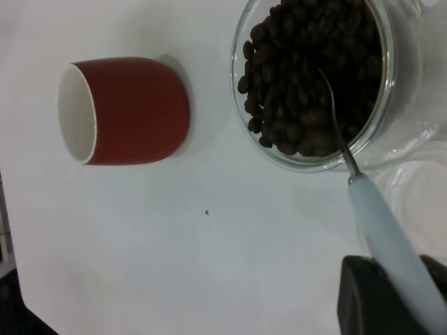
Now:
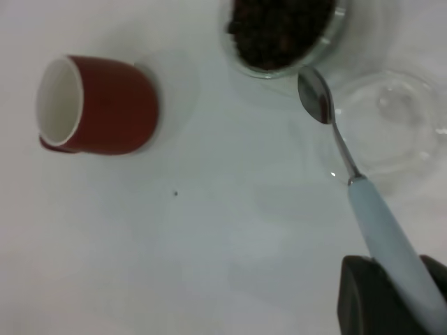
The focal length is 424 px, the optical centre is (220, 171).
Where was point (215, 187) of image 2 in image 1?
[245, 217]
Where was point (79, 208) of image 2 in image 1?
[119, 194]
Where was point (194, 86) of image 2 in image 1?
[226, 96]
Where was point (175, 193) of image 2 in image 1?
[206, 212]
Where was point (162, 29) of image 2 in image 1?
[194, 17]
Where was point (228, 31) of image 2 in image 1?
[244, 87]
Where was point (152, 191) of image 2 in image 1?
[184, 200]
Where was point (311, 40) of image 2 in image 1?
[347, 127]
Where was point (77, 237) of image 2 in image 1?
[119, 222]
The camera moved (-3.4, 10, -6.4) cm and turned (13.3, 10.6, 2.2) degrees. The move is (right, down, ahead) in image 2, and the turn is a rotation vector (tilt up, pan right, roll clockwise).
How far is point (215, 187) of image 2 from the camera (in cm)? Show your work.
In image 1: (245, 217)
Lens distortion: small
Corrected for the turn = (245, 217) rotated by (-13.3, -10.6, -2.2) degrees = (169, 322)
Shift in y = 322 − 187 = 135 px
Pixels from centre = 322 − 171 = 151 px
Depth = (focal length × move down − pixels from centre × move ahead) ÷ shift = (424 × 10 − 151 × (-6.4)) ÷ 135 = (4240 − (-966.4)) ÷ 135 = 5206.4 ÷ 135 = 38.6 cm
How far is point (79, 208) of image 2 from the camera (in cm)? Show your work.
In image 1: (119, 194)
Lens distortion: small
Corrected for the turn = (119, 194) rotated by (-13.3, -10.6, -2.2) degrees = (27, 307)
Shift in y = 307 − 208 = 99 px
Pixels from centre = 307 − 171 = 136 px
Depth = (focal length × move down − pixels from centre × move ahead) ÷ shift = (424 × 10 − 136 × (-6.4)) ÷ 99 = (4240 − (-870.4)) ÷ 99 = 5110.4 ÷ 99 = 51.6 cm
